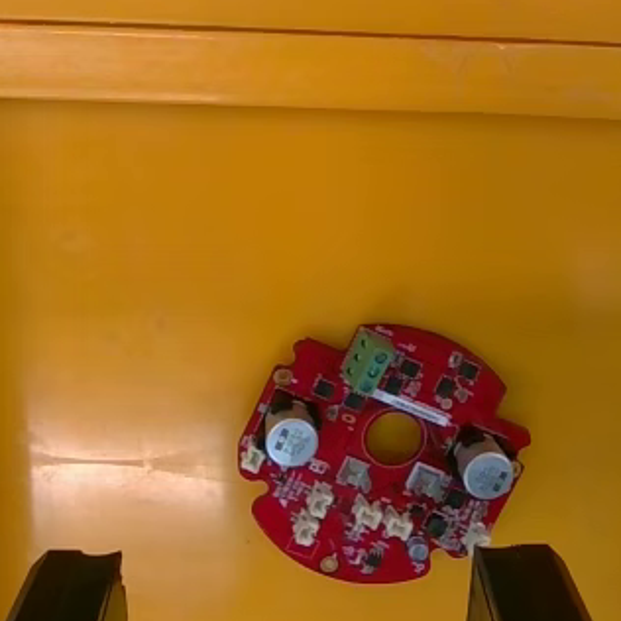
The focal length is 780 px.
Q: How wide does the hand have to open to take the board at (384,452)? Reply in plain English.
A: Around 90 mm across.
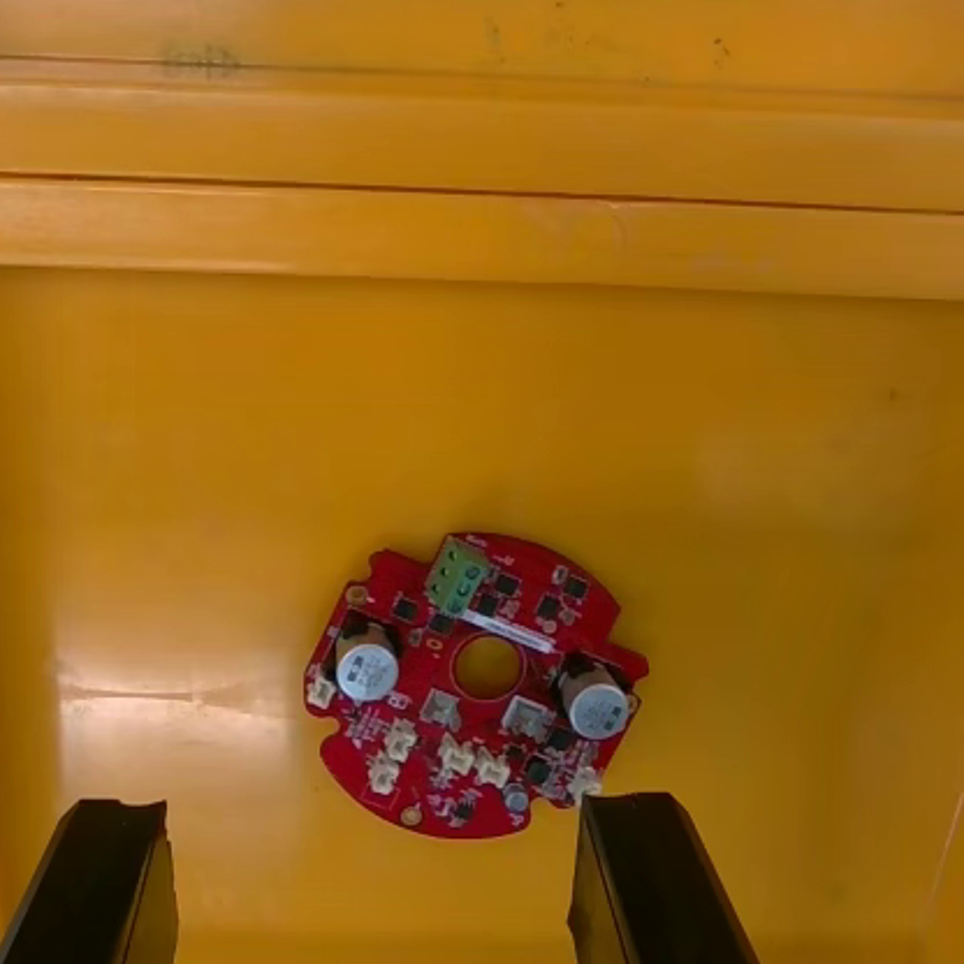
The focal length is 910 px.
Q: How wide does the hand have to open to take the circuit board at (473,684)? Reply in plain English.
A: Around 89 mm across.
